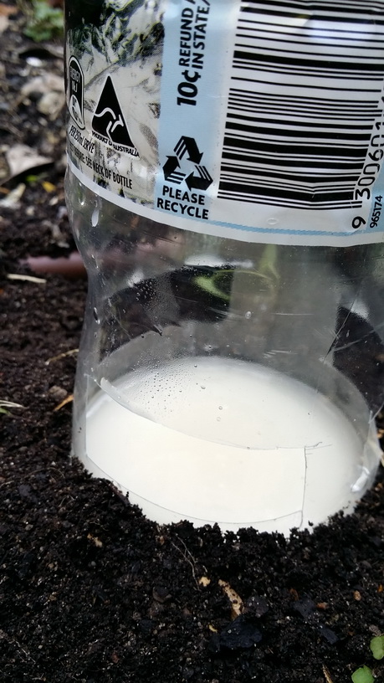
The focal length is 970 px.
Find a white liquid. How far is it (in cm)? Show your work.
Location: (223, 445)
Edges: (88, 423), (361, 470)
Span in pixels = sqrt((361 - 88)^2 + (470 - 423)^2) = 277 px
True span: about 6.0 cm
Depth = focal length * true span / span in pixels = 970 * 6.0 / 277 = 21.0 cm
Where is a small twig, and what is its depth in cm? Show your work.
Location: (186, 558)
Edges: (176, 535), (199, 589)
Span in pixels = sqrt((199 - 176)^2 + (589 - 535)^2) = 59 px
True span: about 1.2 cm
Depth = focal length * true span / span in pixels = 970 * 1.2 / 59 = 19.7 cm
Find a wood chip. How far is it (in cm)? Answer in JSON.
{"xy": [232, 598], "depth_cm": 19.3}
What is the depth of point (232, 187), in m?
0.173
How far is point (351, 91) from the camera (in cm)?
16.7
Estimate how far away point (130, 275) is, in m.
0.210
